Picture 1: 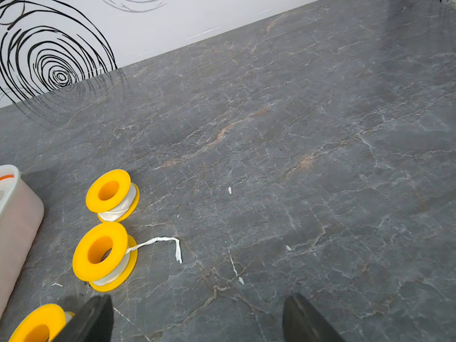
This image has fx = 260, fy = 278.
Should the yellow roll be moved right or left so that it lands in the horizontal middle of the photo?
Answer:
right
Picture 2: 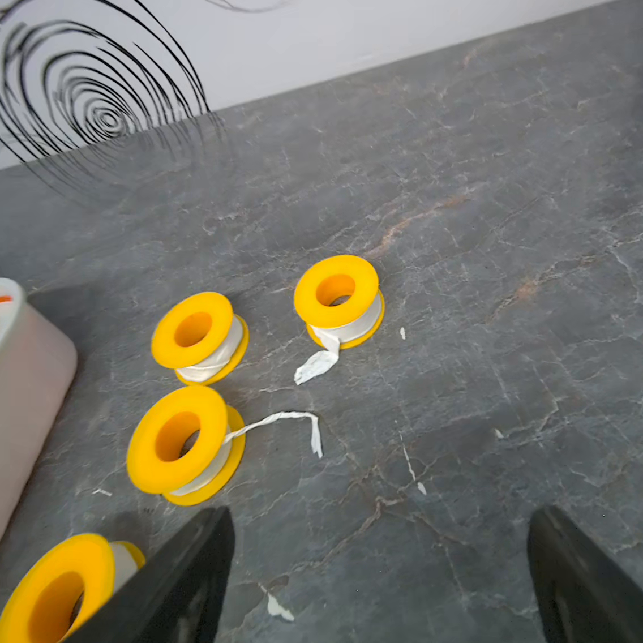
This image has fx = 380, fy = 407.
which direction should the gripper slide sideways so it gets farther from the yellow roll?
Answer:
right
